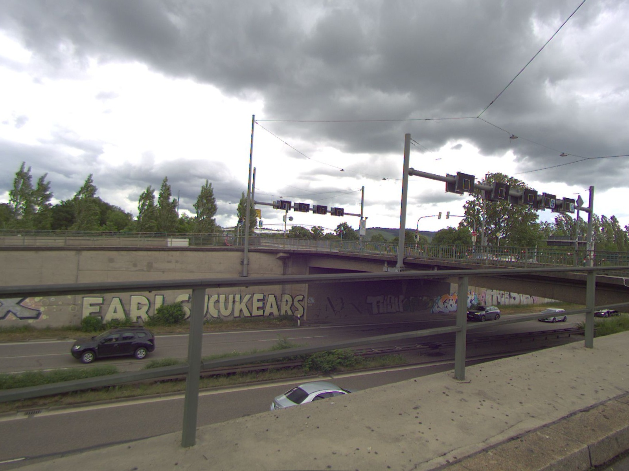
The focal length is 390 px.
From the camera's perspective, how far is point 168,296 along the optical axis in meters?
32.0

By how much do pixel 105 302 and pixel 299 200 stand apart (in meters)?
32.8

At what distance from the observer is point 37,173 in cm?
4266

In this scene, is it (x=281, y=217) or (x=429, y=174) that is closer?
(x=429, y=174)

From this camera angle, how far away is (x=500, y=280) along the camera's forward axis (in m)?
21.0

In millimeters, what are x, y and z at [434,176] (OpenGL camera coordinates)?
(8301, 3903, -26787)

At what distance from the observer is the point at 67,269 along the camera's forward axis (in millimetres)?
28461

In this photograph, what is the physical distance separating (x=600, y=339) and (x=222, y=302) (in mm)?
33847

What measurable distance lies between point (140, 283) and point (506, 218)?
7159 cm

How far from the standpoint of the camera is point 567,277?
1778 centimetres

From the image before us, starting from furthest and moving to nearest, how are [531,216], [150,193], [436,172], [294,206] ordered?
[531,216] → [294,206] → [150,193] → [436,172]

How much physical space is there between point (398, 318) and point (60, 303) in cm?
3045

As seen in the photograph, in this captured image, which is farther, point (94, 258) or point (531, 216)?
point (531, 216)

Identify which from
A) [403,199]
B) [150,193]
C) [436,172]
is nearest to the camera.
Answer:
[403,199]

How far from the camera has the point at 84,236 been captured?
34515 mm

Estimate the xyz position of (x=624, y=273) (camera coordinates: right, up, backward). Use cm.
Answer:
(1196, -142, -1501)

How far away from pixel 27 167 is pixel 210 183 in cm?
1722

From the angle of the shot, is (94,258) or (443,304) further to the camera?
(443,304)

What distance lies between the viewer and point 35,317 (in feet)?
90.0

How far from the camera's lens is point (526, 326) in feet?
130

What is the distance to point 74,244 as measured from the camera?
28.6 m

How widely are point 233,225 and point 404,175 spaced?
2731cm

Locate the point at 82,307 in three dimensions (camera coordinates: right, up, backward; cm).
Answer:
(-1737, -517, -2889)
